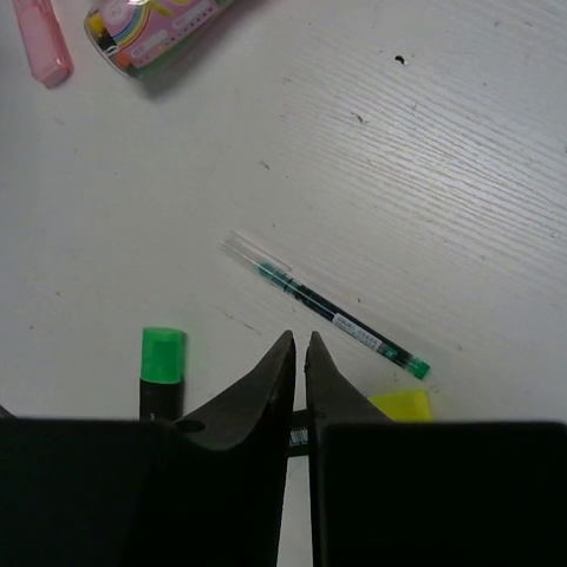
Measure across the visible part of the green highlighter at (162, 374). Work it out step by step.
Actual size ≈ 2.6 cm
Endpoints: (140, 373), (183, 375)
Size in the image = √((183 − 140)² + (375 − 373)²) = 43 px
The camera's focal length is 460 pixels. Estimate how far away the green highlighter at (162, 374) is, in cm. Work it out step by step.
Distance = focal length × actual size ÷ size in the image = 460 × 2.6 ÷ 43 = 27.8 cm
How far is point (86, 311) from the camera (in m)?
0.32
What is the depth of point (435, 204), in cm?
25.0
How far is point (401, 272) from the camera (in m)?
0.26
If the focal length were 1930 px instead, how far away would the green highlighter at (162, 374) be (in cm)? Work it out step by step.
Distance = focal length × actual size ÷ size in the image = 1930 × 2.6 ÷ 43 = 116.7 cm
